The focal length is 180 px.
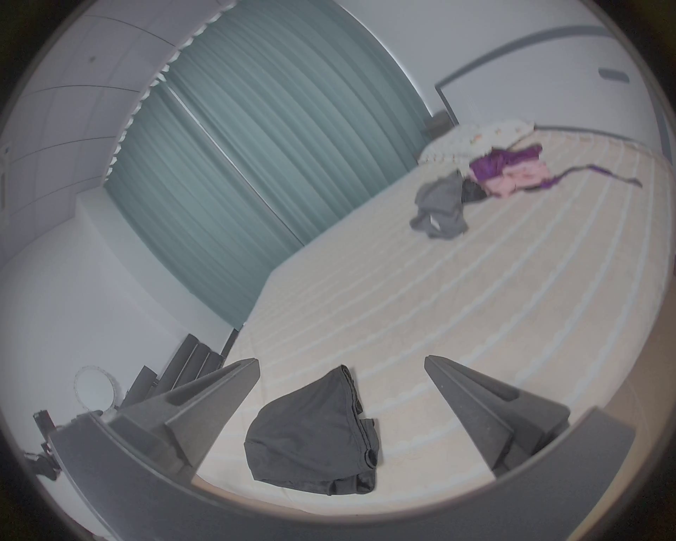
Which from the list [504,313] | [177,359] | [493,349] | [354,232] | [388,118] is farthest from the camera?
[177,359]

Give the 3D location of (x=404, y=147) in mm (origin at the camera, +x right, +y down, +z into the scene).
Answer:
(591, -1093, 1379)

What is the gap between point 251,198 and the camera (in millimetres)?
1517

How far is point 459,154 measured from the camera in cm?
73.5

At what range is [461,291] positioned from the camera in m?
0.328

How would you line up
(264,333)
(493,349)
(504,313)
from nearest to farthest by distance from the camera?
(493,349) < (504,313) < (264,333)

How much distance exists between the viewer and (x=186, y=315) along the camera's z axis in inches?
70.70

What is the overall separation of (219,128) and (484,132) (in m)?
1.907

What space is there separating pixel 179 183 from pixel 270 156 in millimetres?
1027

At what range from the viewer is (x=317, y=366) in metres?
0.429

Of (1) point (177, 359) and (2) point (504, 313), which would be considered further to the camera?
(1) point (177, 359)

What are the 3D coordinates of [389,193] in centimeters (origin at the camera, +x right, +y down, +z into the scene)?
(32.8, -48.7, 108.3)

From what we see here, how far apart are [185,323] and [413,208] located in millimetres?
2524

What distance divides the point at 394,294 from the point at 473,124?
4.056ft

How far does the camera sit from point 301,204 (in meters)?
1.577

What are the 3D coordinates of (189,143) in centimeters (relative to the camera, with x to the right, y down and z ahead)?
(-137.4, -118.1, 117.9)

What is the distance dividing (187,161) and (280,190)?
1006 millimetres

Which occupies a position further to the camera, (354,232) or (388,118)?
(388,118)

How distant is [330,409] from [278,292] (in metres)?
0.824

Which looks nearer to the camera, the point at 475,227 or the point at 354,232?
the point at 475,227

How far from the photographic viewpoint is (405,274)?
1.556 ft

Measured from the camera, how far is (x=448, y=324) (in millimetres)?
300

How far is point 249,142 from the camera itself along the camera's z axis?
126.1cm
